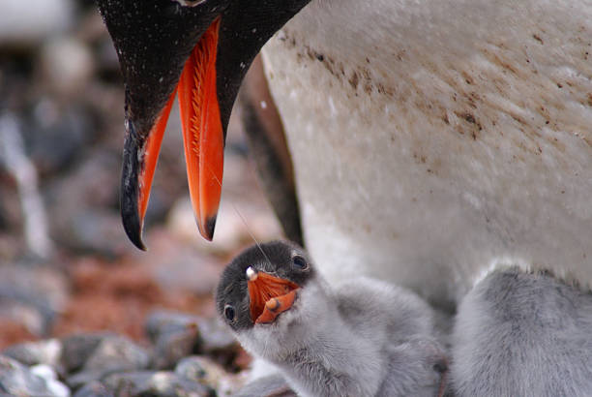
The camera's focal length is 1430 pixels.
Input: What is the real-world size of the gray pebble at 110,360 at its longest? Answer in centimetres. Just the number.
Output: 2.9
